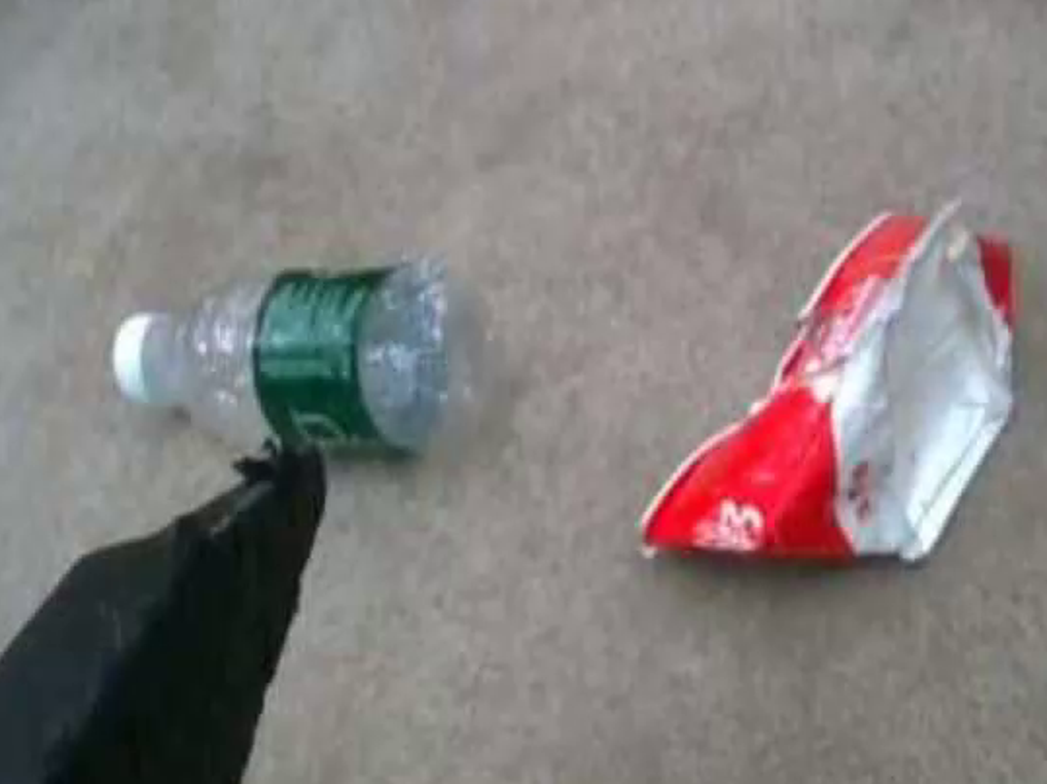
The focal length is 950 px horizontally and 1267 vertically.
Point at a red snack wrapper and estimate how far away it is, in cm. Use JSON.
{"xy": [884, 409], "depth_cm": 30.7}
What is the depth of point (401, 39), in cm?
59.9
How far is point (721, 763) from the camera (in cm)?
32.0
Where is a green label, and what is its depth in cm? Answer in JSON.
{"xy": [306, 376], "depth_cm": 38.1}
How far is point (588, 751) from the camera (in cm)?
33.2
